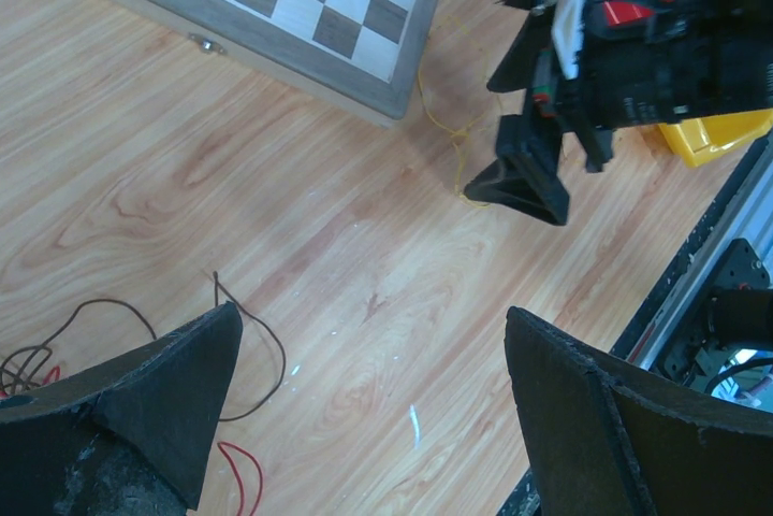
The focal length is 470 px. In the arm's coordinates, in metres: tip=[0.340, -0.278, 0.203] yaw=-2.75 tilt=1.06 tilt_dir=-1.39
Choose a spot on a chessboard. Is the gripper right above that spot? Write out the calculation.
Chessboard: at (338, 47)
Where the gripper would land: (276, 320)
Error right in the picture ~ 0.032 m
Error up in the picture ~ 0.196 m
Picture right, in the arm's axes = (cos(yaw), sin(yaw)) = (cos(-2.75), sin(-2.75)) = (-0.924, -0.382)
Picture up, in the arm's axes = (-sin(yaw), cos(yaw)) = (0.382, -0.924)
Move = error right * picture right + error up * picture up = 0.032 * (-0.924, -0.382) + 0.196 * (0.382, -0.924) = (0.045, -0.193) m
Target = tip + move = (0.340, -0.278) + (0.045, -0.193) = (0.385, -0.471) m
Distance to move = sqrt(0.045**2 + (-0.193)**2) = 0.198 m
Lined up (within 0.02 m)? 0.198 >= 0.02, so no
